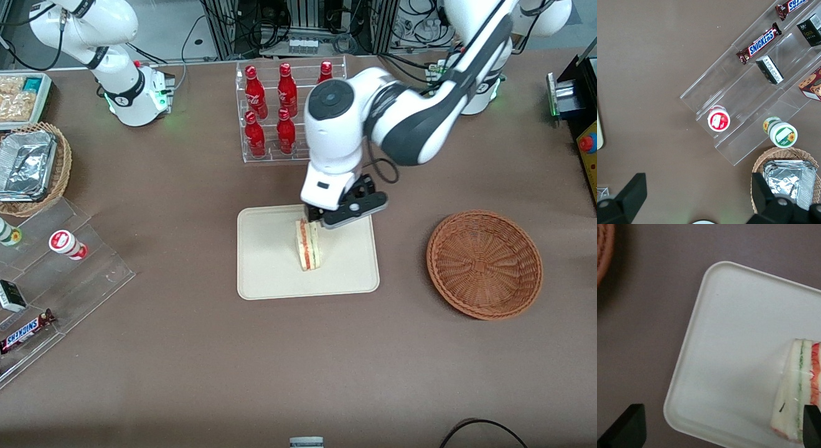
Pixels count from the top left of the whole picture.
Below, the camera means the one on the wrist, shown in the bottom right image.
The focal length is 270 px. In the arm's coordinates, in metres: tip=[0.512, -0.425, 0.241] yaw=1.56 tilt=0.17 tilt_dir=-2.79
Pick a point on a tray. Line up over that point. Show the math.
Tray: at (738, 333)
Going straight down, the gripper lands at: (747, 356)
Gap right in the picture ~ -0.012 m
Gap up in the picture ~ 0.036 m
Picture right, in the arm's axes = (cos(yaw), sin(yaw)) = (cos(1.56), sin(1.56)) = (0.011, 1.000)
Picture up, in the arm's axes = (-sin(yaw), cos(yaw)) = (-1.000, 0.011)
Move = gap right * picture right + gap up * picture up = -0.012 * (0.011, 1.000) + 0.036 * (-1.000, 0.011) = (-0.036, -0.012) m
New position = tip + move = (0.512, -0.425) + (-0.036, -0.012) = (0.476, -0.437) m
Distance to move = sqrt((-0.036)**2 + (-0.012)**2) = 0.038 m
Lined up to begin with (within 0.02 m)? 0.038 >= 0.02, so no
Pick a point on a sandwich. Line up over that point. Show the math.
Sandwich: at (804, 389)
Going straight down, the gripper lands at: (747, 356)
Gap right in the picture ~ 0.076 m
Gap up in the picture ~ -0.037 m
Picture right, in the arm's axes = (cos(yaw), sin(yaw)) = (cos(1.56), sin(1.56)) = (0.011, 1.000)
Picture up, in the arm's axes = (-sin(yaw), cos(yaw)) = (-1.000, 0.011)
Move = gap right * picture right + gap up * picture up = 0.076 * (0.011, 1.000) + (-0.037) * (-1.000, 0.011) = (0.038, 0.076) m
New position = tip + move = (0.512, -0.425) + (0.038, 0.076) = (0.550, -0.349) m
Distance to move = sqrt(0.038**2 + 0.076**2) = 0.085 m
Lined up to begin with (within 0.02 m)? 0.085 >= 0.02, so no
